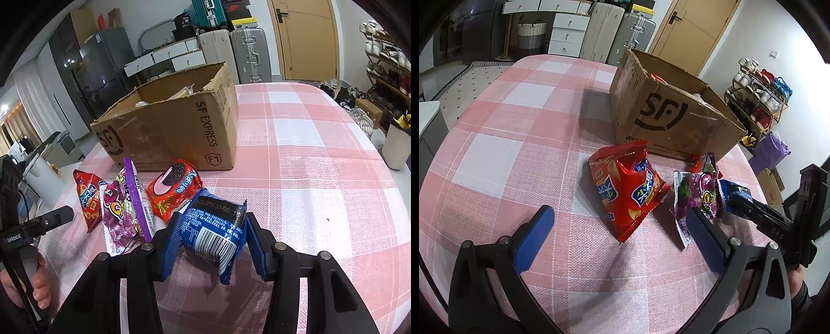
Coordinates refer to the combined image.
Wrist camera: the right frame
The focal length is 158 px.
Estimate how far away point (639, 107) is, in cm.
17.4
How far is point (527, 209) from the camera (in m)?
0.13
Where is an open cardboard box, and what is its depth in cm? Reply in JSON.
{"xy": [665, 113], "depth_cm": 18.1}
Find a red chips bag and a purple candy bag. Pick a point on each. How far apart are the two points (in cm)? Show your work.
Red chips bag: at (627, 187), depth ≈ 13.3 cm
Purple candy bag: at (699, 195), depth ≈ 16.5 cm
Difference across the image ≈ 8.7 cm
Depth difference = 16.5 − 13.3 = 3.2 cm
Straight-line distance = √(difference across the image² + depth difference²) = √(8.7² + 3.2²) = 9.3 cm
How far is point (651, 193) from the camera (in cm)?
14.8
